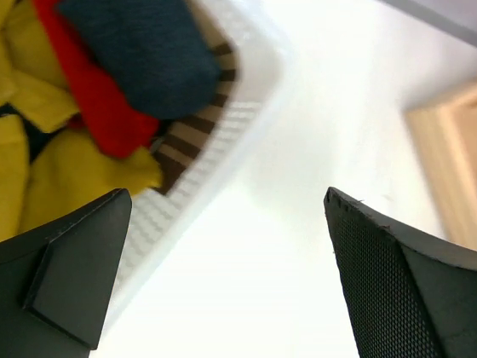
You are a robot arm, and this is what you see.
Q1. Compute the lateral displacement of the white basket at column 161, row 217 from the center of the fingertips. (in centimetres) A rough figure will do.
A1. 4 to the left

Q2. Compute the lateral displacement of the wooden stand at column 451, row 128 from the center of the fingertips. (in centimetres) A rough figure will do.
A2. 27 to the right

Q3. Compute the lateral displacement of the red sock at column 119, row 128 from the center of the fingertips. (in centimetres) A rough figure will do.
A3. 8 to the left

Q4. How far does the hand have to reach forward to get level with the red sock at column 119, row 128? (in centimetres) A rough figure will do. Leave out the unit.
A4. 9

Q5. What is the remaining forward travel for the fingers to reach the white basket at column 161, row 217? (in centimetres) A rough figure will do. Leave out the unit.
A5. 4

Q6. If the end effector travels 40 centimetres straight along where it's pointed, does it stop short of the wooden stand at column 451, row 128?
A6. No

